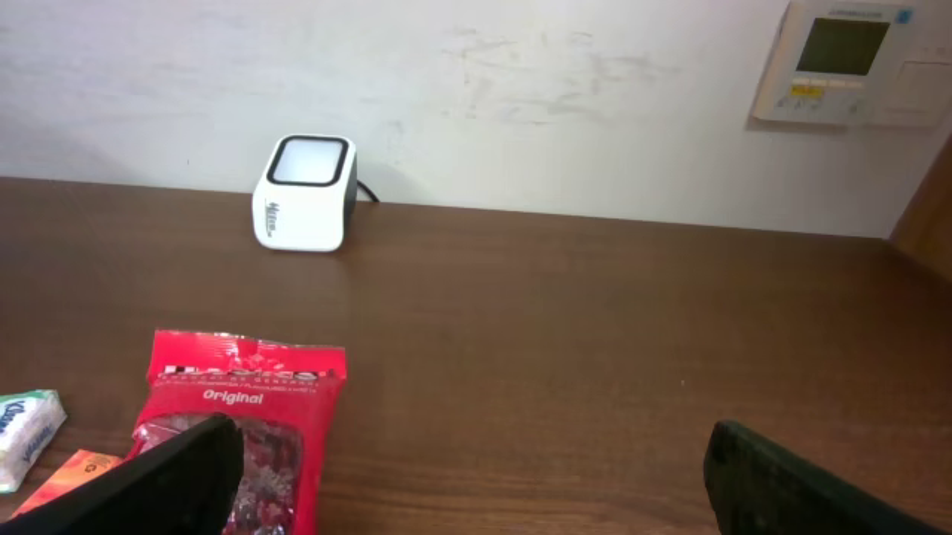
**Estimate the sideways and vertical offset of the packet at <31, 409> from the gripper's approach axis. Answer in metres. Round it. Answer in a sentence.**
The in-plane displacement from the gripper axis to the packet at <31, 409> amounts to 0.25 m left and 0.11 m down.

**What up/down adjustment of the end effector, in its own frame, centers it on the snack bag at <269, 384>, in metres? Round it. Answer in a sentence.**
In the tool frame, the vertical correction needed to align with the snack bag at <269, 384> is 0.10 m down.

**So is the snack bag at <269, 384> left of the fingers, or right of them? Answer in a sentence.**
Horizontally, the snack bag at <269, 384> is offset from the gripper to the left.

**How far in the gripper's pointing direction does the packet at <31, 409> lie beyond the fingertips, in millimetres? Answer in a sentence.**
The remaining forward travel before the fingers are even with the packet at <31, 409> is 137 mm.

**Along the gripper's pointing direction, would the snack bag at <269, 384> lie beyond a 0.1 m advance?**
yep

